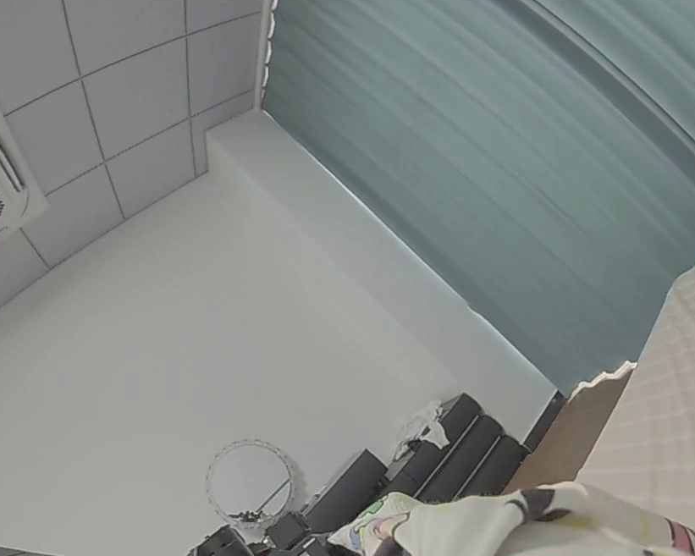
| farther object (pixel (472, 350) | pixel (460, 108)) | Pixel (472, 350) |
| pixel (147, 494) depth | 2.22 meters |
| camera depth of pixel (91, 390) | 2.42 meters |
